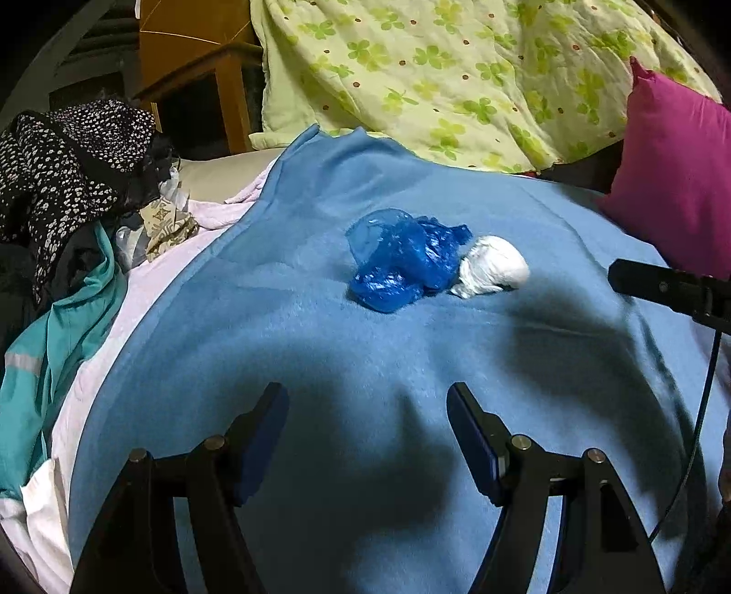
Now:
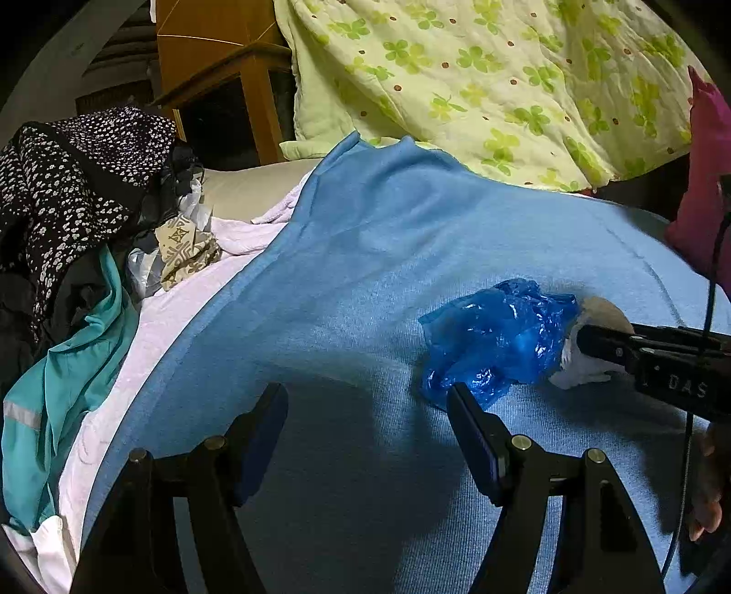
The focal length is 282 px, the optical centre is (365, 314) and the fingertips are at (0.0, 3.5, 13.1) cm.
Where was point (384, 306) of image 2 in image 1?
[331, 249]
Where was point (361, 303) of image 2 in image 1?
[314, 249]
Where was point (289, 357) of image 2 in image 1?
[260, 293]
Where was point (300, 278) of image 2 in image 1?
[267, 238]
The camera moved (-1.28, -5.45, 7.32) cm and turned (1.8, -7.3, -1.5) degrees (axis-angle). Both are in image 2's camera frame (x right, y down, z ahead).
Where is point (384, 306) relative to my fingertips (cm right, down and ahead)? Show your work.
Match in image 1: (331, 249)
Lens distortion: small
Without the rotation = (331, 249) rotated by (-1.8, 7.3, 1.5) degrees = (369, 258)
Shift in y = 258 − 306 = -48 px
Pixels from centre = 258 − 314 = -56 px
Depth = (focal length × move down − pixels from centre × move ahead) / shift = (282 × (-5.45) − (-56) × 7.32) / (-48) = (-1536.9 − (-409.92)) / (-48) = -1126.98 / (-48) = 23.5 cm
Right of the camera = (x − centre x) × depth / focal length = (384 − 365) × 23.5 / 282 = 1.6 cm
Down from the camera = (y − centre y) × depth / focal length = (306 − 314) × 23.5 / 282 = -0.7 cm
Offset = (right, down, depth) − fingertips = (1.6, -0.7, 23.5) − (0.0, 3.5, 13.1) = (1.6, -4.2, 10.4) cm
Between the fingers? no
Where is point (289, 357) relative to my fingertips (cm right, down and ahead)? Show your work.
Match in image 1: (260, 293)
Lens distortion: too large to triangulate
Depth by eye ≈ 19.9 cm
Right of the camera ≈ -5.5 cm
Down from the camera ≈ 3.2 cm
Offset = (right, down, depth) − fingertips = (-5.5, 3.2, 19.9) − (0.0, 3.5, 13.1) = (-5.5, -0.3, 6.8) cm
Between the fingers? no
